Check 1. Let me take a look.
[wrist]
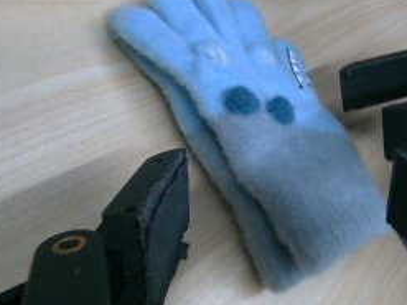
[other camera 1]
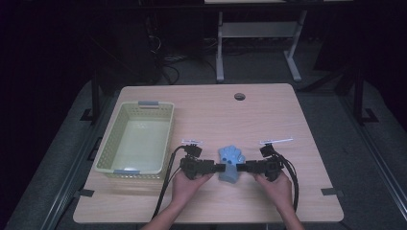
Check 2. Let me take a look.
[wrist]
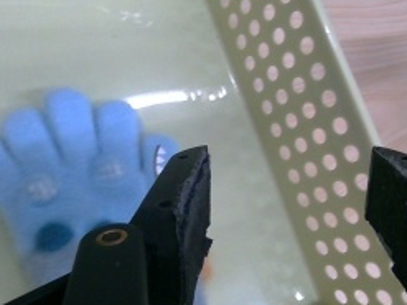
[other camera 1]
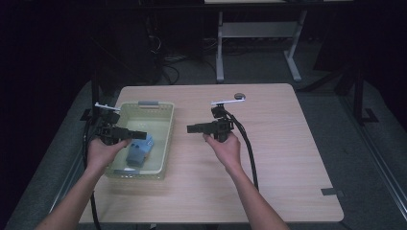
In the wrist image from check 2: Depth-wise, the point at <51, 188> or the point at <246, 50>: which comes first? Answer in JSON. {"result": "point at <51, 188>"}
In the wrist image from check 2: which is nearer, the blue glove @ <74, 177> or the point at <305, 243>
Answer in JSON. {"result": "blue glove @ <74, 177>"}
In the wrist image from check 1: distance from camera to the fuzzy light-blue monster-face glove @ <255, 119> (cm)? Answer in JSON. {"result_cm": 13.1}
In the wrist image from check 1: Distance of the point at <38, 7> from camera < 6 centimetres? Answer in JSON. {"result": false}
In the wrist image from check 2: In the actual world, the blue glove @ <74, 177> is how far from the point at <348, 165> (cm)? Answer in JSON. {"result_cm": 13.0}
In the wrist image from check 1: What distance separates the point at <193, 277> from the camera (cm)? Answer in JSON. {"result_cm": 12.1}
